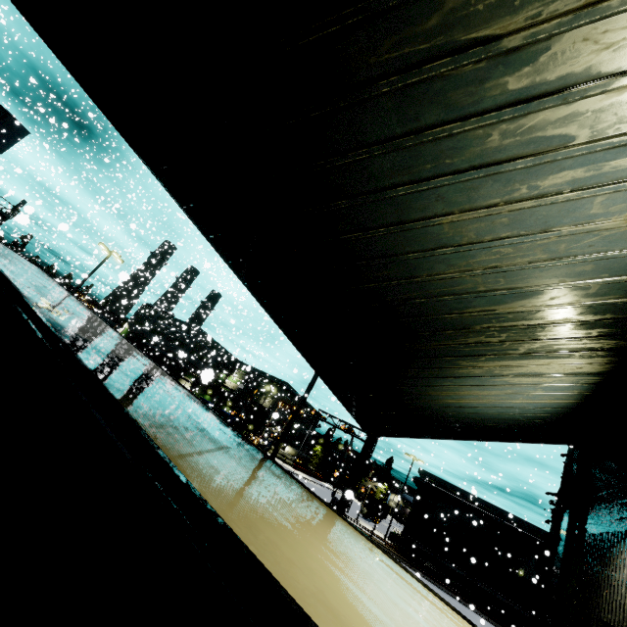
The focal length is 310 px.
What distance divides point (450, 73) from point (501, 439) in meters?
10.7

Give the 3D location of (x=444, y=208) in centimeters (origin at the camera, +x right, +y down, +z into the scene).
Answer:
(137, -110, 329)

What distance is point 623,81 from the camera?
2252mm

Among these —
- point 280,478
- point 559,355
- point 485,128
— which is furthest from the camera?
point 559,355

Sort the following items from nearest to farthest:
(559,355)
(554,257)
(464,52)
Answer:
(464,52) → (554,257) → (559,355)

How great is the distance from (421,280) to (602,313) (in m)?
2.58

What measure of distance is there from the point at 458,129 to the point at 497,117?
0.29 m

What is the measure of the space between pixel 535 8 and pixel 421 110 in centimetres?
82

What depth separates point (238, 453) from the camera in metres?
3.01

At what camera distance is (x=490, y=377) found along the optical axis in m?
6.41

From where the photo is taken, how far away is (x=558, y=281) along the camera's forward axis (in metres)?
3.96

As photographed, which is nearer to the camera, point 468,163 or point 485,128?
point 485,128

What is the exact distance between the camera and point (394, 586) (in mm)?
2189

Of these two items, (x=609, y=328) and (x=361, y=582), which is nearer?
(x=361, y=582)

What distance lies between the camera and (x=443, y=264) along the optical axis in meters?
3.95

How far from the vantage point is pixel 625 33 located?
205 cm

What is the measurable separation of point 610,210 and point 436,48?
7.79ft

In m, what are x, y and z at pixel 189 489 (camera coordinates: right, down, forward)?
(-0.53, 0.76, 1.35)

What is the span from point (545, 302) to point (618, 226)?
1.32 m

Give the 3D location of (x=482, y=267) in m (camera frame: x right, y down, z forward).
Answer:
(2.11, -0.57, 3.92)

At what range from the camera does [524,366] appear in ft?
19.2

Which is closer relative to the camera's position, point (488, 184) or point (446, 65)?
point (446, 65)

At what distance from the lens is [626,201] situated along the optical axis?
2982mm
